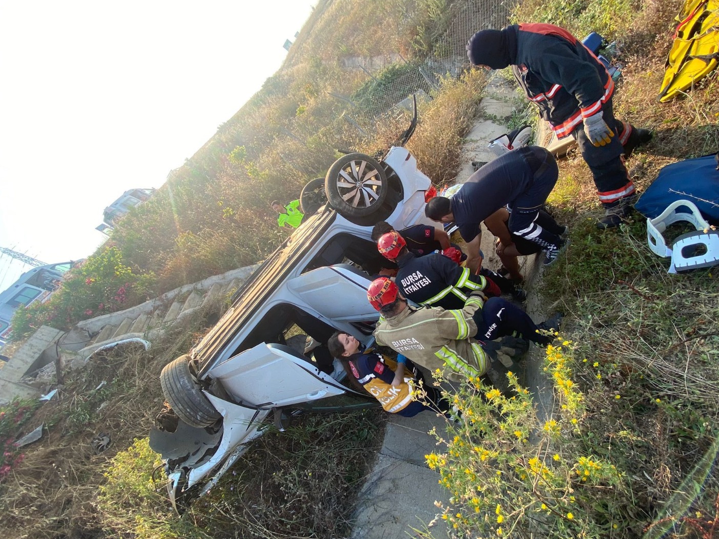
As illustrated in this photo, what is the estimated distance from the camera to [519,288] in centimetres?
331

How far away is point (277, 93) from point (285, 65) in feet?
27.4

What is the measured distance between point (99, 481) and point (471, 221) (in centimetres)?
529

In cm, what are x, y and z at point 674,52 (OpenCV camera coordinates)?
(268, -185, 300)

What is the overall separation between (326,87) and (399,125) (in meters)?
7.18

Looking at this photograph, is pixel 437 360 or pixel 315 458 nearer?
pixel 437 360

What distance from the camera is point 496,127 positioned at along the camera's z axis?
5.28 metres

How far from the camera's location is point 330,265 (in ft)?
10.2

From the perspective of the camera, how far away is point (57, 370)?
711 cm

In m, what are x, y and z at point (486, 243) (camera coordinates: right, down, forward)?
(1.45, -0.30, 4.08)

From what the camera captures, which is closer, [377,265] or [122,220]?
[377,265]

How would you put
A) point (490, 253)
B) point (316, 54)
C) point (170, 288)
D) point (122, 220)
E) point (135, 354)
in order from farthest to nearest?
point (316, 54), point (122, 220), point (170, 288), point (135, 354), point (490, 253)

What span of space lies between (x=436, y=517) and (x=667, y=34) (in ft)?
14.7

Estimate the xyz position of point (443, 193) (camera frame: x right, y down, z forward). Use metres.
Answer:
(0.92, -0.84, 3.91)

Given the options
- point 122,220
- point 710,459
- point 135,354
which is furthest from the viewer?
point 122,220

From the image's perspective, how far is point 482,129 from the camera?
17.8 feet

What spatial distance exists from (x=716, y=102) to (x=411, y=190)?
2373 mm

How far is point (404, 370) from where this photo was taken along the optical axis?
2.77 metres

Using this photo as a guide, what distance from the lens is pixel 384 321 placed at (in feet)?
8.06

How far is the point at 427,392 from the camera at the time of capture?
9.49 feet

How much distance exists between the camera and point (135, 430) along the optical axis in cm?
494

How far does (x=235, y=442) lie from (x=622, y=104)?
4.74m
